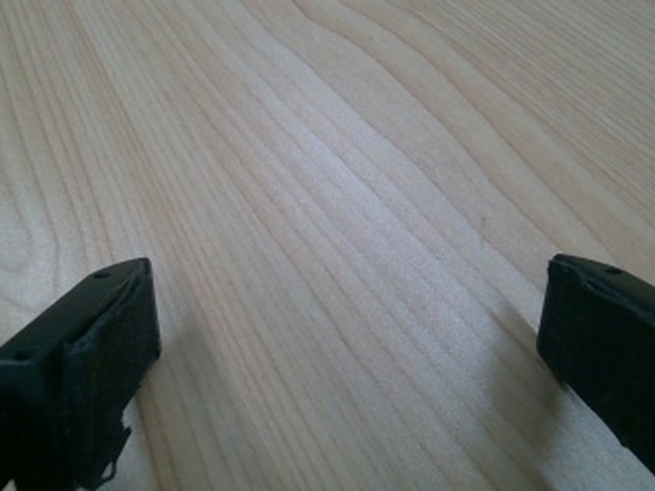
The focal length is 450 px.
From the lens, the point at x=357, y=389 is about 3.7 in away.
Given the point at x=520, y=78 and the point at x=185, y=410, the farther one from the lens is the point at x=520, y=78.
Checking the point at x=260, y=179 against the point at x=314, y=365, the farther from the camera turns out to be the point at x=260, y=179.
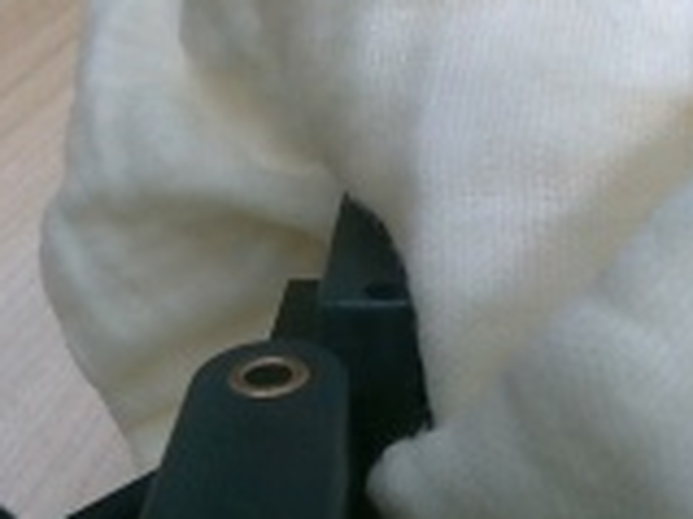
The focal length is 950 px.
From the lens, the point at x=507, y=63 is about 3.2 in away.
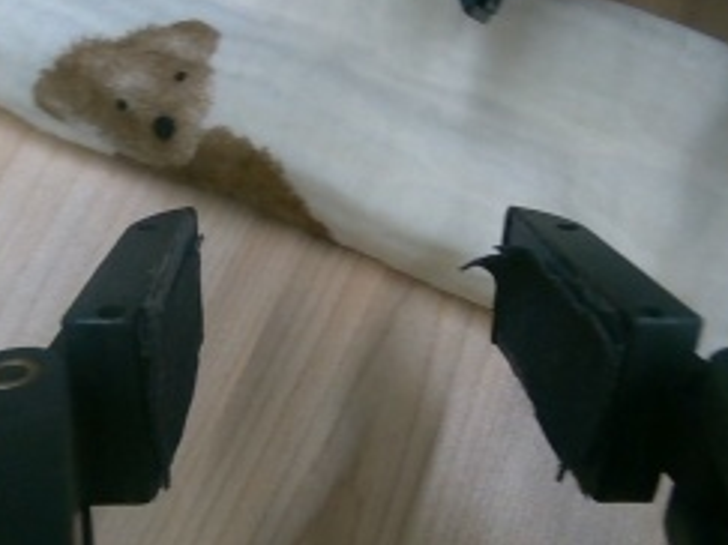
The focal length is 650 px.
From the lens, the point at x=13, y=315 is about 4.8 in away.
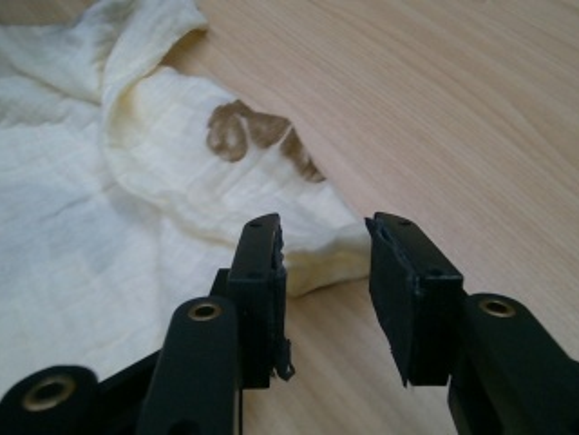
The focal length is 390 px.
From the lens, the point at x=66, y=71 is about 7.8 in away.
